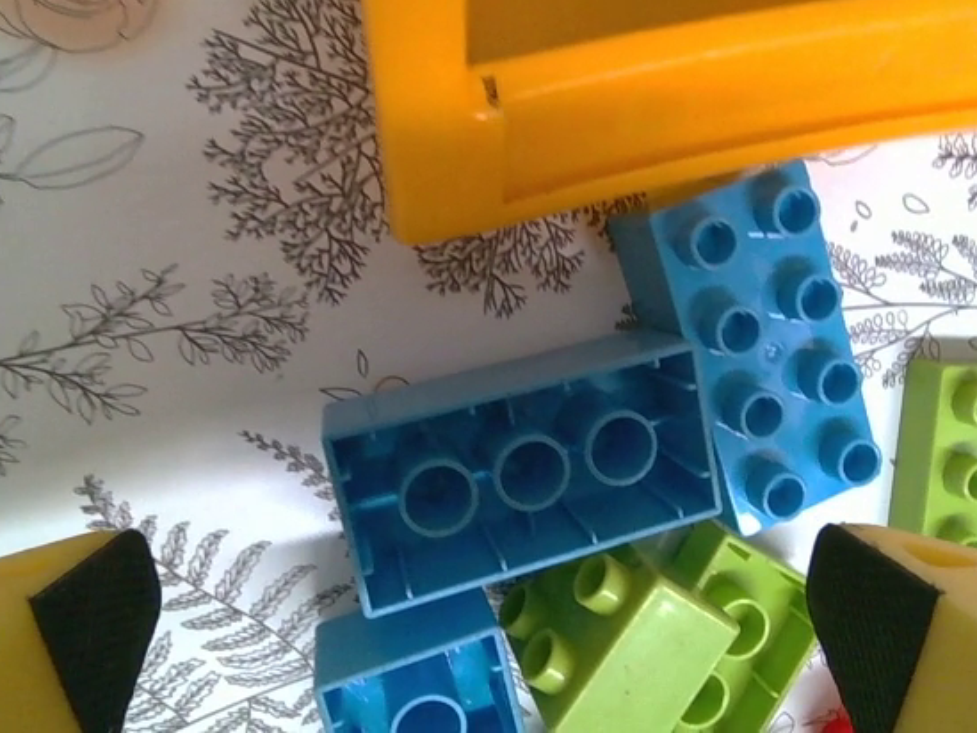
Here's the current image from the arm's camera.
> Which side of the studs-up blue lego at (764, 342), left or right from the camera's view, can a gripper come in from sideways with no risk of bumping the upturned blue lego at (524, 475)?
Options: left | right
right
> If the image were flipped vertically, which would be further left, the studs-up blue lego at (764, 342) or the upturned blue lego at (524, 475)?
Options: the studs-up blue lego | the upturned blue lego
the upturned blue lego
> Counting pixel rows from the top of the image, which of the lime lego at (639, 636) or the studs-up blue lego at (764, 342) has the higher row index?
Options: the studs-up blue lego | the lime lego
the lime lego
